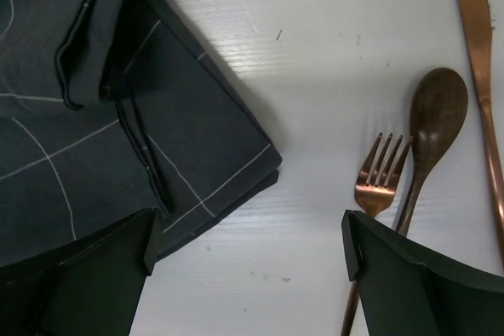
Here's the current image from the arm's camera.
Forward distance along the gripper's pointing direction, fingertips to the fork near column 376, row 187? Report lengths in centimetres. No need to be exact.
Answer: Approx. 5 cm
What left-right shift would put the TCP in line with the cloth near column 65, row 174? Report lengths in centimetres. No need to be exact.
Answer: Left 14 cm
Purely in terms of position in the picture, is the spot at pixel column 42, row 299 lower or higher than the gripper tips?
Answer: Lower
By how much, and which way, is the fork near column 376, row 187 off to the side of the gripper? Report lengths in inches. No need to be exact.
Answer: Right 3 in
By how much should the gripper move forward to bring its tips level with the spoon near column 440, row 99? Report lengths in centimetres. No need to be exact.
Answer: Approx. 8 cm
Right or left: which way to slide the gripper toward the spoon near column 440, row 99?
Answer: Right
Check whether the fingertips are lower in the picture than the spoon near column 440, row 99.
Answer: Yes
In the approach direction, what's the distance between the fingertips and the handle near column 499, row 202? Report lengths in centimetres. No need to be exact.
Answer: Approx. 4 cm
